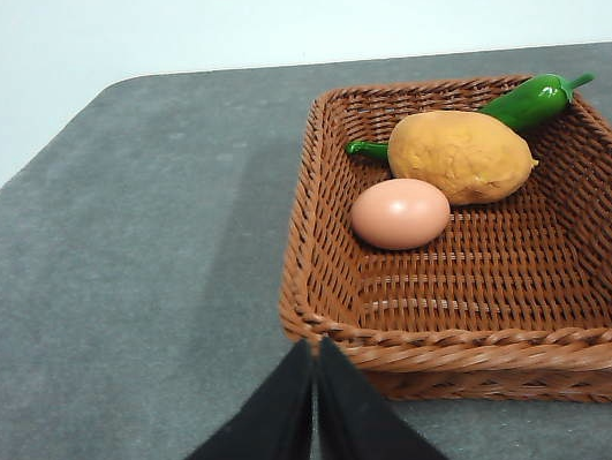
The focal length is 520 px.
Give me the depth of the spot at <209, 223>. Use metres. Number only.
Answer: 0.394
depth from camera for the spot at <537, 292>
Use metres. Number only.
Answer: 0.288
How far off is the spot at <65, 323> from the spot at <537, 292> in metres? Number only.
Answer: 0.272
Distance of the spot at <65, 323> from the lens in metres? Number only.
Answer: 0.314
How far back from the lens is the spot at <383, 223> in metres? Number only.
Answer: 0.305
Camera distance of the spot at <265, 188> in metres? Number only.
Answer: 0.432
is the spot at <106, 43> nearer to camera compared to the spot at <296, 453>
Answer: No
